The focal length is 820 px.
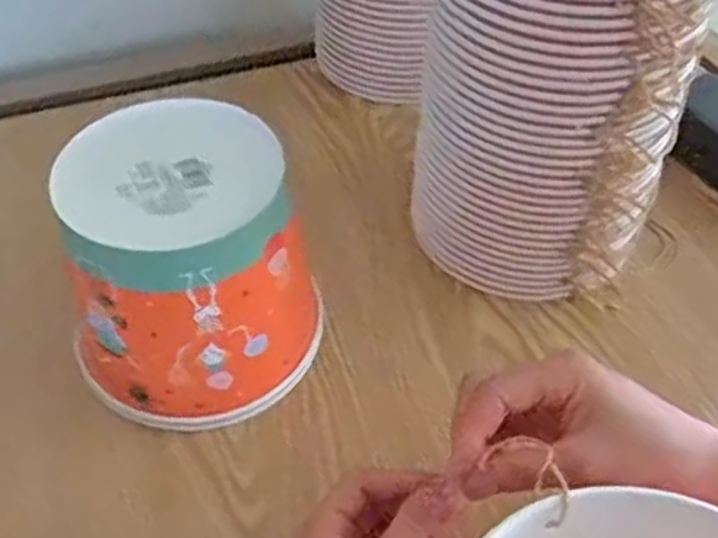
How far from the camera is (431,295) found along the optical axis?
1.936 feet

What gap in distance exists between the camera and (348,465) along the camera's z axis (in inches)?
19.60

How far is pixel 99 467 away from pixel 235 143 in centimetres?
21.2

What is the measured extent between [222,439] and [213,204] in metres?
0.156

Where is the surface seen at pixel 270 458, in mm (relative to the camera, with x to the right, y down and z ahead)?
(-54, 115, 502)

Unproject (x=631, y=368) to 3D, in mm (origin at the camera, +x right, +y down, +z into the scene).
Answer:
(180, 65, 551)

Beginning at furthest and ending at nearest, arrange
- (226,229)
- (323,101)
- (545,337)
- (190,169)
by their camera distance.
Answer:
1. (323,101)
2. (545,337)
3. (190,169)
4. (226,229)

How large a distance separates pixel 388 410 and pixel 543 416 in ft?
0.541

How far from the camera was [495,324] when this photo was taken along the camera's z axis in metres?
0.567

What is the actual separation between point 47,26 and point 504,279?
0.596m

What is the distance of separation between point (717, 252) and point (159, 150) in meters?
0.412

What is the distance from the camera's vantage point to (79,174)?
0.455 m

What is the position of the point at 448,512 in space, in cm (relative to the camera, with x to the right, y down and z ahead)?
(4.4, 12.1, 41.2)

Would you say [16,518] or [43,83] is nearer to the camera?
[16,518]

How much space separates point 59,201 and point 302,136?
0.312 meters

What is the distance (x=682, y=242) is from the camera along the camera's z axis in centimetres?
62.3

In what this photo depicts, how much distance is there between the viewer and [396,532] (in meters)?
0.406

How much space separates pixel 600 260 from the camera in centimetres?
54.6

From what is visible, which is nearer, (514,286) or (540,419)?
(540,419)

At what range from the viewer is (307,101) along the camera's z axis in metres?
0.739

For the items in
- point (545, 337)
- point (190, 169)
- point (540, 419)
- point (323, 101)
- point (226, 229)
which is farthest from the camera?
point (323, 101)

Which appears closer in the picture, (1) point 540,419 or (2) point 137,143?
(1) point 540,419

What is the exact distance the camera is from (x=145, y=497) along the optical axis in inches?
19.05
